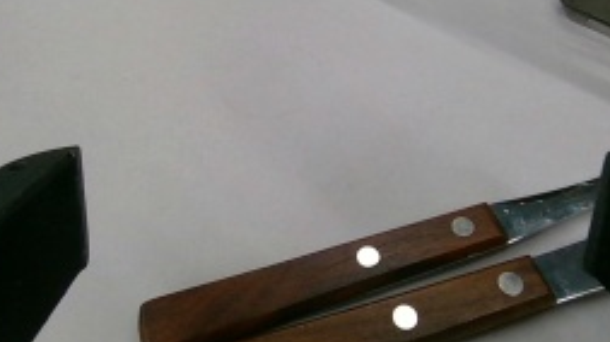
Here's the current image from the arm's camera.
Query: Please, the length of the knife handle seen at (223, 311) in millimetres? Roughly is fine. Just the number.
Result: 96
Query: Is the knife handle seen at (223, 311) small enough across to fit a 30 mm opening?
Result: Yes
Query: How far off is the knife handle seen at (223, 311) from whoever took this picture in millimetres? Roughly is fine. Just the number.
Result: 129
